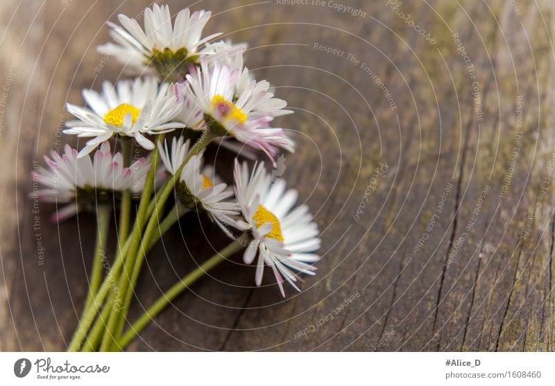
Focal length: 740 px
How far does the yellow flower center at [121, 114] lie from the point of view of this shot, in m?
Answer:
0.13
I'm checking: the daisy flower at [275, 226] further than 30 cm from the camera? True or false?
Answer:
False.
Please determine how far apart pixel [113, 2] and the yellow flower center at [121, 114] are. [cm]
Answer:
4
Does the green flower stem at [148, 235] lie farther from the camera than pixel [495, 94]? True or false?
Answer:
False.
